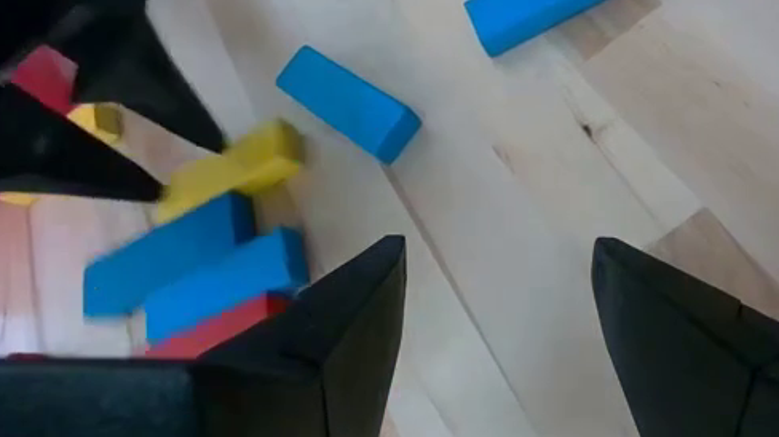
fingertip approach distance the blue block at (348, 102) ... 12.7 cm.
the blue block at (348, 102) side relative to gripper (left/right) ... Left.
